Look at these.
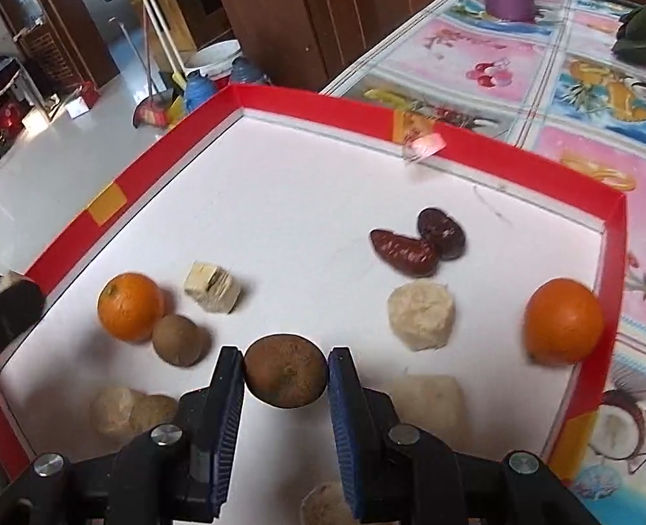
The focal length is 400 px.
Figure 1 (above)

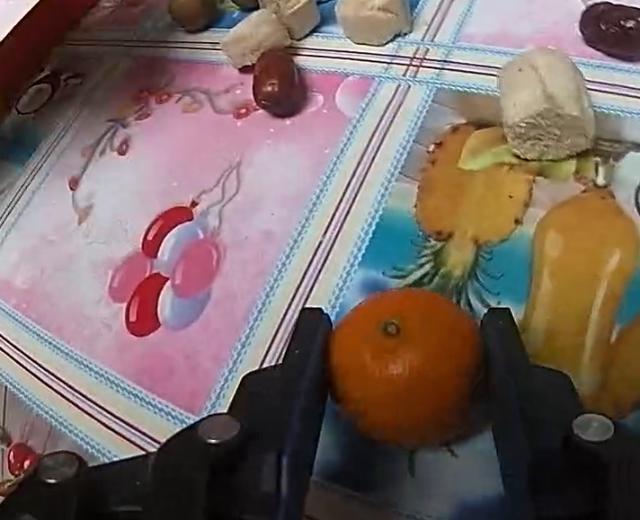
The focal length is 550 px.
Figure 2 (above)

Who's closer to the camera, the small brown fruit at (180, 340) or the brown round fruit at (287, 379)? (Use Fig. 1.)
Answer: brown round fruit
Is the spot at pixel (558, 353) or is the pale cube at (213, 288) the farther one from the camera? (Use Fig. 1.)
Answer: pale cube at (213, 288)
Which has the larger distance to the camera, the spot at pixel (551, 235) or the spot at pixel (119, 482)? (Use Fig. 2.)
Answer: spot at pixel (551, 235)
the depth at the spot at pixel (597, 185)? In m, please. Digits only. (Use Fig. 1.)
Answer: 0.159
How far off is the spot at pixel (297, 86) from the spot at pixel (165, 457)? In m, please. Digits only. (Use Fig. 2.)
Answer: 0.139
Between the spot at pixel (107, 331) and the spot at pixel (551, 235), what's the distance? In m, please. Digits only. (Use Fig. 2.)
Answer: 0.132
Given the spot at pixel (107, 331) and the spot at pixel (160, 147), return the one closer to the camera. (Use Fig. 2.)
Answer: spot at pixel (107, 331)
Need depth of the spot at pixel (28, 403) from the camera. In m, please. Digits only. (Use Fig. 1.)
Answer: 0.162
